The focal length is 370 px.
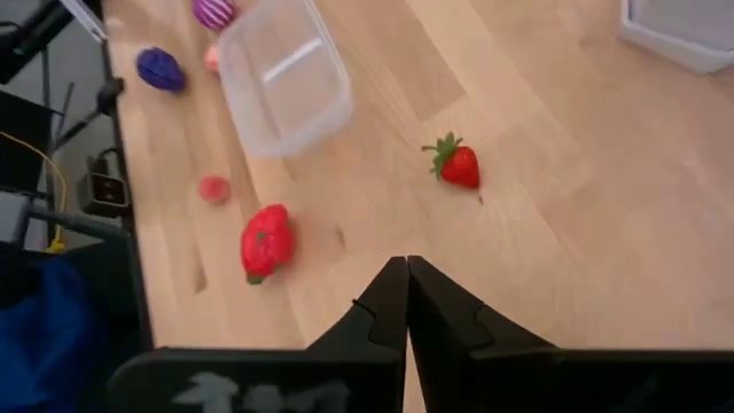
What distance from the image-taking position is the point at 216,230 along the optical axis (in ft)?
1.363

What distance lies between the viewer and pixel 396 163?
0.340m

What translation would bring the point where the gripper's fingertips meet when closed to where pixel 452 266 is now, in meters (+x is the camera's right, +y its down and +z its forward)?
(0.058, 0.029, 0.191)

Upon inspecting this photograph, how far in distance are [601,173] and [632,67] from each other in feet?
0.283

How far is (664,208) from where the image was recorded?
25.0 centimetres

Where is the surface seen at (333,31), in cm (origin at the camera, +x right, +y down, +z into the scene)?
(-3.9, -19.5, 40.6)

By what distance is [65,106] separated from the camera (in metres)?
2.233

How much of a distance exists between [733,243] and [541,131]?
13.9cm

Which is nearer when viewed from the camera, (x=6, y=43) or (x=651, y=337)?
(x=651, y=337)

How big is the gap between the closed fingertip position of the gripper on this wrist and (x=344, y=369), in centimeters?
7.6

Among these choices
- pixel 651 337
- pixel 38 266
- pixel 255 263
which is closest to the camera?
pixel 651 337

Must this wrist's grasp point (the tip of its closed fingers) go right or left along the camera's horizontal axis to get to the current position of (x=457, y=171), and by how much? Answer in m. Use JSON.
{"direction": "right", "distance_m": 0.060}

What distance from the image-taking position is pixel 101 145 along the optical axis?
198.2 centimetres

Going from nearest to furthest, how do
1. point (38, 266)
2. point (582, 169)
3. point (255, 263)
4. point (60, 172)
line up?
point (582, 169), point (255, 263), point (38, 266), point (60, 172)

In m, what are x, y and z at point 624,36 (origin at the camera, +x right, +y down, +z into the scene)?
(0.195, -0.131, 0.279)

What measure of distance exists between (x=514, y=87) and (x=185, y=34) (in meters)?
0.456

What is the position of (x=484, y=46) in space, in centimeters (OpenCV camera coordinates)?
(10.4, -14.5, 33.0)

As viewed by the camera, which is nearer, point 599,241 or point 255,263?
point 599,241

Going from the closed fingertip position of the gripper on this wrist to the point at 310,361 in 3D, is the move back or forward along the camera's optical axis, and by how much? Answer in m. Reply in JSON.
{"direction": "back", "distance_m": 0.075}

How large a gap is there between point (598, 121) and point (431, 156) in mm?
130

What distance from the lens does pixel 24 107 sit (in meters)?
2.096

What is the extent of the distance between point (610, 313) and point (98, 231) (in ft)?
3.902

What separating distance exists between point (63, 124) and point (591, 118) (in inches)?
110.23

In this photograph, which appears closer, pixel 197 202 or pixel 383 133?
pixel 383 133

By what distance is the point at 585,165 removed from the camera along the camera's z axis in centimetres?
27.6

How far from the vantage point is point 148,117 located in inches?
20.11

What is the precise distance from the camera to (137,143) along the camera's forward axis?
51.0 centimetres
